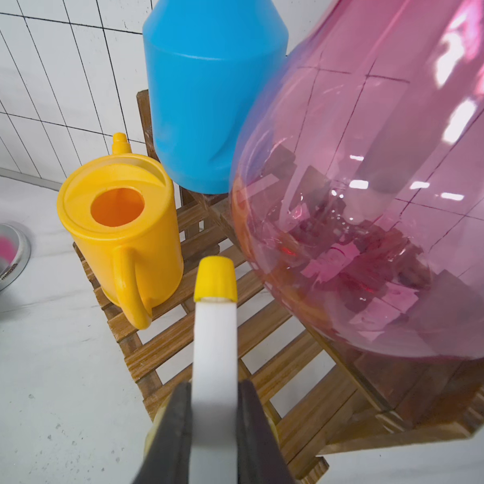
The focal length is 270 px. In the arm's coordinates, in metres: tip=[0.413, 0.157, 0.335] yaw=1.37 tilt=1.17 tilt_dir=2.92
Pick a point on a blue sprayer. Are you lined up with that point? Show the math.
Blue sprayer: pixel (205, 105)
Spot straight below the gripper: (215, 396)
Offset right in the picture ≈ -0.006 m
Offset up in the picture ≈ 0.141 m
Picture right, in the arm's axes = (cos(yaw), sin(yaw)) = (cos(1.37), sin(1.37)) = (0.199, 0.980)
Picture up, in the arm's axes = (-sin(yaw), cos(yaw)) = (-0.980, 0.199)
Move = offset right × picture right + offset up × picture up = -0.006 × (0.199, 0.980) + 0.141 × (-0.980, 0.199) = (-0.139, 0.022) m
Target = tip + move = (0.413, 0.157) + (-0.139, 0.022) = (0.274, 0.179) m
Distance to move = √((-0.139)² + 0.022²) = 0.141 m
Lined up (within 0.02 m)? 0.141 ≥ 0.02, so no
